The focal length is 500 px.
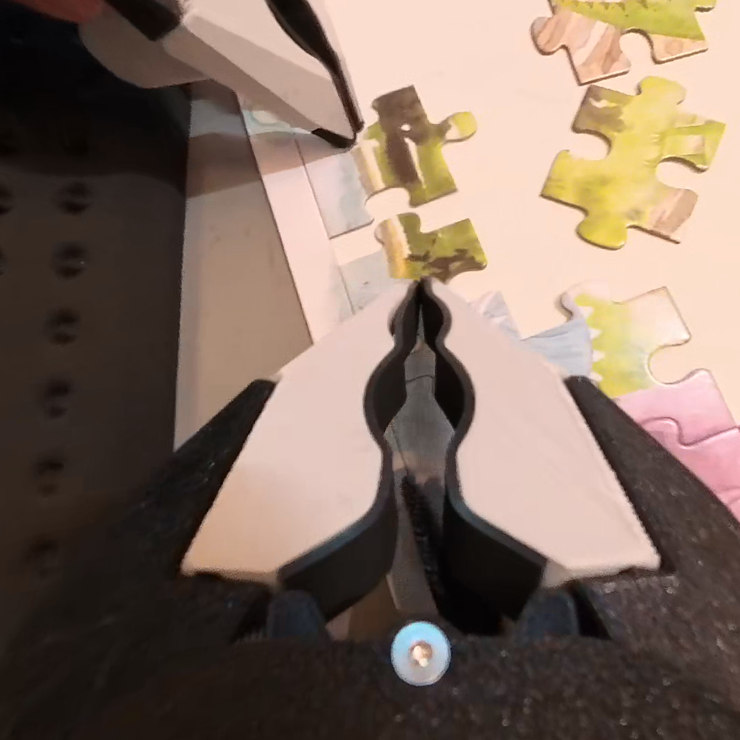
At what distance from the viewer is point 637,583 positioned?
60 millimetres

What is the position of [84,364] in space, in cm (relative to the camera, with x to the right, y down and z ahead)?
(-8.4, -0.3, 16.2)

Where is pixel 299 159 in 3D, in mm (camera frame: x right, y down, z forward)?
(-24, -77, 178)

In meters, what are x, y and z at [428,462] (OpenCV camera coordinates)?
(0.019, 0.027, 0.152)

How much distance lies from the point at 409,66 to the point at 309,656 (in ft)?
0.613

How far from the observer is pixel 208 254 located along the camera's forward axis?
7.08 inches

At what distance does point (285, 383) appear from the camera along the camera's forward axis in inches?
3.85

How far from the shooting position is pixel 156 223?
6.89 inches

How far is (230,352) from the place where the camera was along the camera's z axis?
172mm

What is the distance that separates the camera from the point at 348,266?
0.168 m

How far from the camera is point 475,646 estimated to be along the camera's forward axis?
5.4 centimetres

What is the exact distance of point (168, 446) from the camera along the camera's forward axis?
0.553 ft

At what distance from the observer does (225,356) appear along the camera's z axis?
0.172 metres
